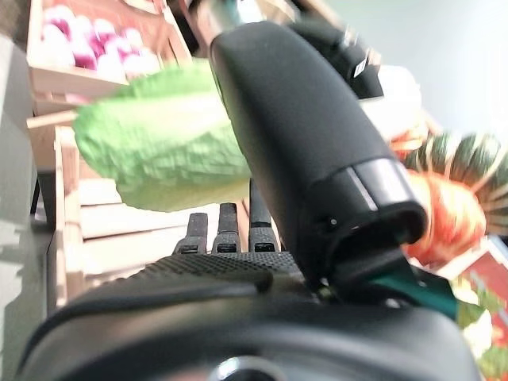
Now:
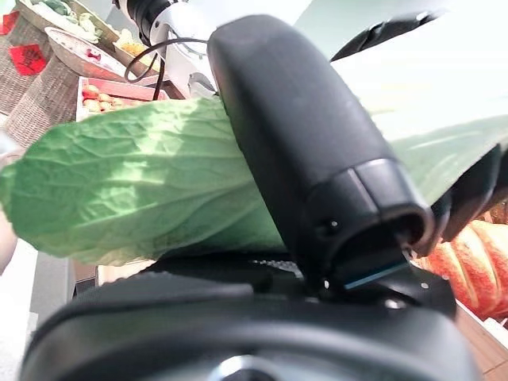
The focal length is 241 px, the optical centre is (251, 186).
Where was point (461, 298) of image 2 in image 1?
hidden
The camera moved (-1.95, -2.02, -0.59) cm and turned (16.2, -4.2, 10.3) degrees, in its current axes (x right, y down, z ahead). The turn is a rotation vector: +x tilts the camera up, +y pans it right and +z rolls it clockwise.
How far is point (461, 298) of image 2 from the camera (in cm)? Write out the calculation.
Match in image 1: hidden, so can't triangulate
Depth: about 32.1 cm
